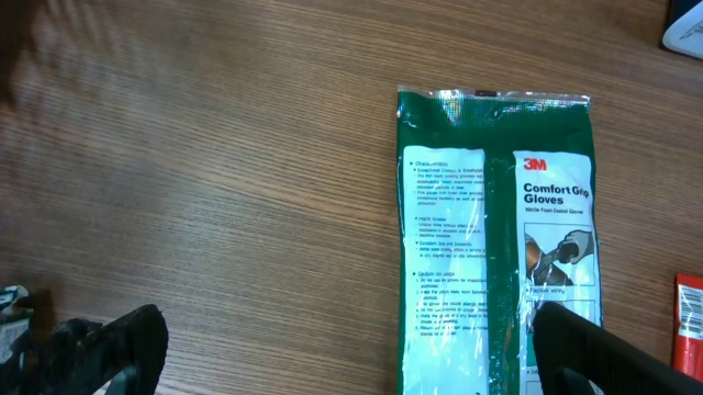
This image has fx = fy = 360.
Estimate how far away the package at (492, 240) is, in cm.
23.6
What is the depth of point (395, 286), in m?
0.230
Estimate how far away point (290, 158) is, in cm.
23.7
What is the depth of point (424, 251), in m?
0.220
